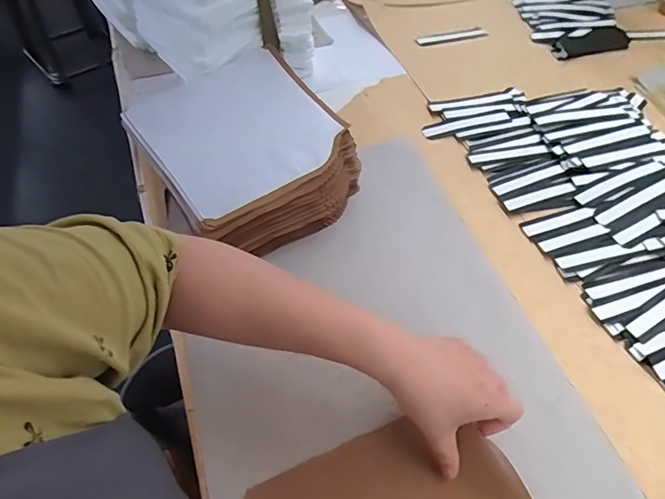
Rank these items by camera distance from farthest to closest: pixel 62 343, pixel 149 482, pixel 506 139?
pixel 506 139 → pixel 149 482 → pixel 62 343

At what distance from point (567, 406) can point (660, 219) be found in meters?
0.309

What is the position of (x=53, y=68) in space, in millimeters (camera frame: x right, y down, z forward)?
(-1105, -714, 1764)

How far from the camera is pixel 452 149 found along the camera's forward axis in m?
0.668

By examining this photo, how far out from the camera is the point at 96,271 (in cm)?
28.5

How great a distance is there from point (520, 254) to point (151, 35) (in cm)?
62.0

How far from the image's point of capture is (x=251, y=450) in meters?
0.405

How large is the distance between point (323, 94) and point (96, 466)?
0.628m

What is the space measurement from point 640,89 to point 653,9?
304 millimetres

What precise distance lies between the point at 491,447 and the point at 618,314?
0.766 ft

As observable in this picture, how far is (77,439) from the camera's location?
24.9cm

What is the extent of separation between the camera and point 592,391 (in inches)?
17.69

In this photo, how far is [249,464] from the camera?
398mm

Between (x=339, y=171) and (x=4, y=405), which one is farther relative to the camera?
(x=339, y=171)

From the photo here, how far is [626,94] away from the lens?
29.51 inches

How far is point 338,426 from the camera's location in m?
0.420

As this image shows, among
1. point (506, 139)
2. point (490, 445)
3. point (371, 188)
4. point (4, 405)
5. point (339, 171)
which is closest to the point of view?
point (4, 405)

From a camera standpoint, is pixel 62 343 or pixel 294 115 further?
pixel 294 115

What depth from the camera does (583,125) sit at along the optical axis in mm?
675

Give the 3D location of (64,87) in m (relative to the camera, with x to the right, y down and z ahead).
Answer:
(-1.127, -0.682, 1.878)

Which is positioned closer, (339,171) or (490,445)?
(490,445)

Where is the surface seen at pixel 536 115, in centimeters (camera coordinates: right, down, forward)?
(32.1, -21.1, 70.3)

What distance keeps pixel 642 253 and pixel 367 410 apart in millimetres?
400
